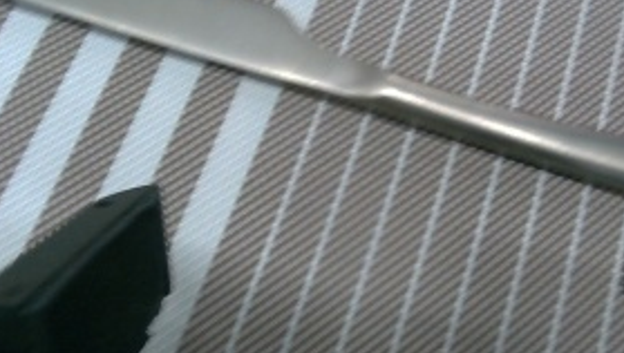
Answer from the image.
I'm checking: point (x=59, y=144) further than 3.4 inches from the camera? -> yep
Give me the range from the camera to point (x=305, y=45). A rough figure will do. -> 5 inches
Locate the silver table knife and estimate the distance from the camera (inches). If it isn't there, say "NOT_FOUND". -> (x=347, y=74), 5 inches
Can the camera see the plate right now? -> nope
